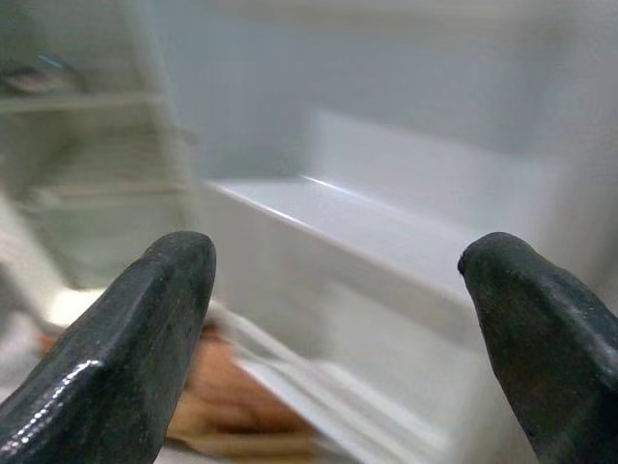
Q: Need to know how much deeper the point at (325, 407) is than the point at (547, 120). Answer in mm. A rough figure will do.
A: 314 mm
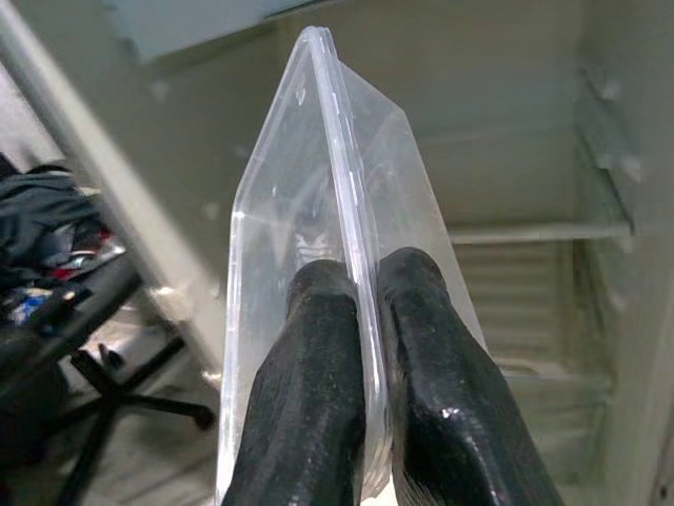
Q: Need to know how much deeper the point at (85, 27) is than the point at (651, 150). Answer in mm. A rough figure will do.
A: 59 mm
